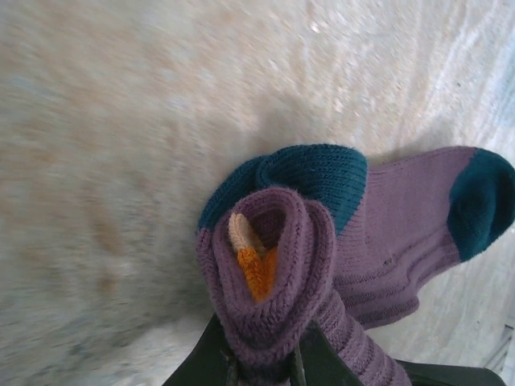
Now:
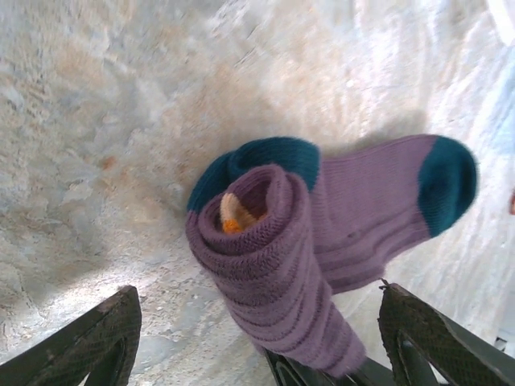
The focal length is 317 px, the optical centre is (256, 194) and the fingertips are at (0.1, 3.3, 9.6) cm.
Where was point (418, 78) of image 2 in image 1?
[416, 24]
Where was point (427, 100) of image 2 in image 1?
[429, 57]
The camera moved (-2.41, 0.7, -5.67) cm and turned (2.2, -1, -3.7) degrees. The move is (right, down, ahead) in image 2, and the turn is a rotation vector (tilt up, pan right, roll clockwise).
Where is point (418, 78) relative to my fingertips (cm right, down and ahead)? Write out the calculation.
Match in image 1: (416, 24)
Lens distortion: small
With the camera's turn undone = (416, 24) rotated by (-2.2, 1, 3.7) degrees = (430, 49)
Disparity in y = 49 - 78 = -29 px
Pixels from centre = 49 - 194 = -145 px
Depth = (focal length * move down - pixels from centre * move ahead) / disparity = (317 * 0.7 - (-145) * (-5.67)) / (-29) = (221.9 - 822.15) / (-29) = -600.25 / (-29) = 20.7 cm
Right of the camera ≈ 10.7 cm
Down from the camera ≈ -7.7 cm
From the fingertips = (right, down, depth) - fingertips = (10.7, -7.7, 20.7) - (0.1, 3.3, 9.6) = (10.6, -11.0, 11.1) cm
Between the fingers? no
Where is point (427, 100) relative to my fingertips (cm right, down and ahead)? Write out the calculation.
Match in image 1: (429, 57)
Lens distortion: small
With the camera's turn undone = (429, 57) rotated by (-2.2, 1, 3.7) degrees = (442, 81)
Disparity in y = 81 - 100 = -19 px
Pixels from centre = 81 - 194 = -113 px
Depth = (focal length * move down - pixels from centre * move ahead) / disparity = (317 * 0.7 - (-113) * (-5.67)) / (-19) = (221.9 - 640.71) / (-19) = -418.81 / (-19) = 22.0 cm
Right of the camera ≈ 12.0 cm
Down from the camera ≈ -6.6 cm
From the fingertips = (right, down, depth) - fingertips = (12.0, -6.6, 22.0) - (0.1, 3.3, 9.6) = (11.9, -9.9, 12.4) cm
Between the fingers? no
